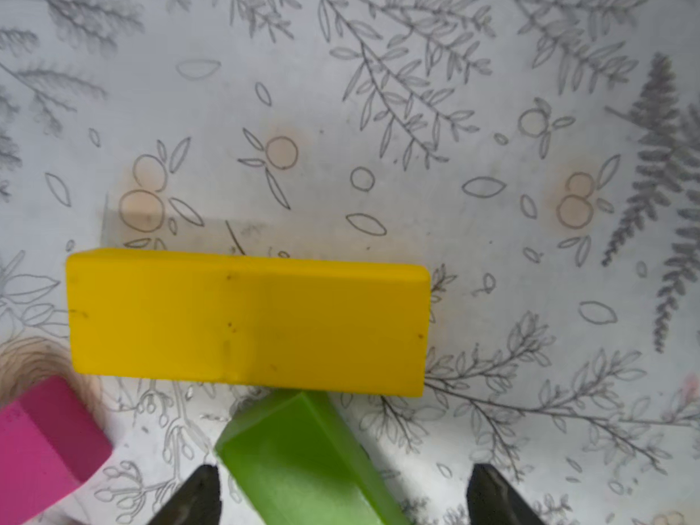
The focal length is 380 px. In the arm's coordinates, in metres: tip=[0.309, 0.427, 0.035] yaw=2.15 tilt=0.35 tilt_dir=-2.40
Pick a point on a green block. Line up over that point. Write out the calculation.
Green block: at (294, 458)
Going straight down, the gripper lands at: (348, 472)
Offset right in the picture ~ -0.014 m
Offset up in the picture ~ 0.003 m
Picture right, in the arm's axes = (cos(yaw), sin(yaw)) = (cos(2.15), sin(2.15)) = (-0.547, 0.837)
Picture up, in the arm's axes = (-sin(yaw), cos(yaw)) = (-0.837, -0.547)
Move = offset right * picture right + offset up * picture up = -0.014 * (-0.547, 0.837) + 0.003 * (-0.837, -0.547) = (0.005, -0.013) m
Target = tip + move = (0.309, 0.427) + (0.005, -0.013) = (0.314, 0.414) m
Distance to move = sqrt(0.005**2 + (-0.013)**2) = 0.014 m
Already lined up (within 0.02 m)? 0.014 < 0.02, so yes
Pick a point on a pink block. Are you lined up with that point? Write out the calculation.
Pink block: at (41, 446)
Going straight down, the gripper lands at: (348, 472)
Offset right in the picture ~ -0.085 m
Offset up in the picture ~ 0.003 m
Picture right, in the arm's axes = (cos(yaw), sin(yaw)) = (cos(2.15), sin(2.15)) = (-0.547, 0.837)
Picture up, in the arm's axes = (-sin(yaw), cos(yaw)) = (-0.837, -0.547)
Move = offset right * picture right + offset up * picture up = -0.085 * (-0.547, 0.837) + 0.003 * (-0.837, -0.547) = (0.044, -0.073) m
Target = tip + move = (0.309, 0.427) + (0.044, -0.073) = (0.353, 0.354) m
Distance to move = sqrt(0.044**2 + (-0.073)**2) = 0.085 m
Lined up (within 0.02 m)? 0.085 >= 0.02, so no
